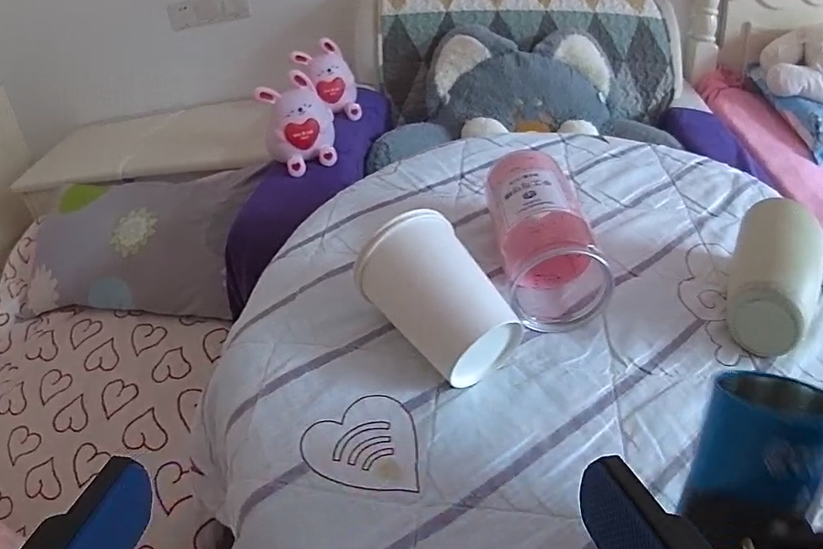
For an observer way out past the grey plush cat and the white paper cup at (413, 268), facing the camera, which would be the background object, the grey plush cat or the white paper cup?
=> the white paper cup
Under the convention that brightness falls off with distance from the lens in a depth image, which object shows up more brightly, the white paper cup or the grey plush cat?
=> the white paper cup
